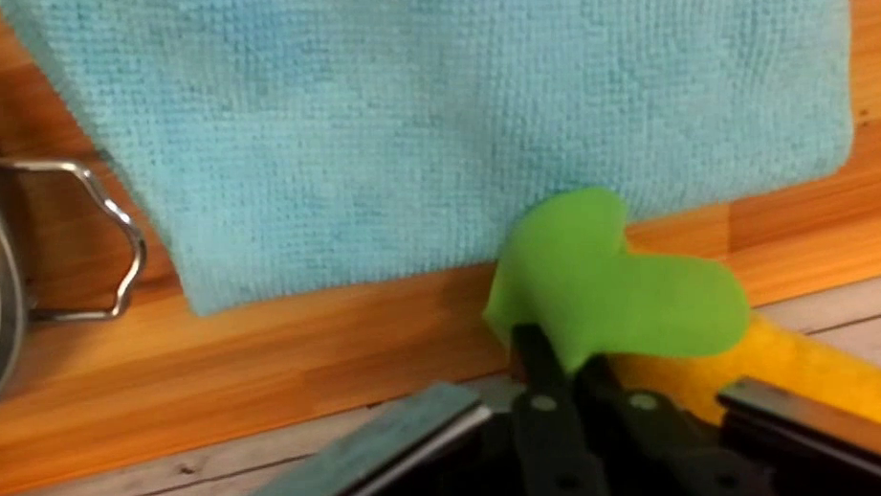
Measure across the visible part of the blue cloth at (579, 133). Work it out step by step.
Real size ≈ 16.1 cm
Edge pixels: (87, 133), (850, 133)
Apparent size = 850 − 87 = 763 px
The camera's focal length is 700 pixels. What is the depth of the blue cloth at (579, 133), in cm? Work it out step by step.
Depth = focal length × real size ÷ apparent size = 700 × 16.1 ÷ 763 = 14.8 cm
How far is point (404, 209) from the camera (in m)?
0.158
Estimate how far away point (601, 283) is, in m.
0.146
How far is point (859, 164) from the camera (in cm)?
16.9
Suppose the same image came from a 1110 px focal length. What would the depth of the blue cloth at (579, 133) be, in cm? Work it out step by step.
Depth = focal length × real size ÷ apparent size = 1110 × 16.1 ÷ 763 = 23.4 cm
